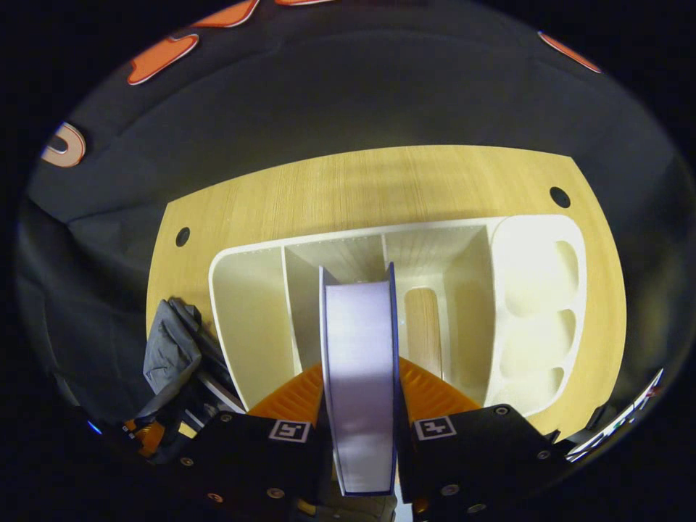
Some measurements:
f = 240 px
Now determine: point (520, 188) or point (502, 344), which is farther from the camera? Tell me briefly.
Point (520, 188) is further away.
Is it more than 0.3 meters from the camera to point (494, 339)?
No.
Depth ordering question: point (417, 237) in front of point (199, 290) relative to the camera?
Yes.
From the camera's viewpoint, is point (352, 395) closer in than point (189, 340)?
Yes.
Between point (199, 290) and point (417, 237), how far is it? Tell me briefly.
Somewhere around 0.449 meters.
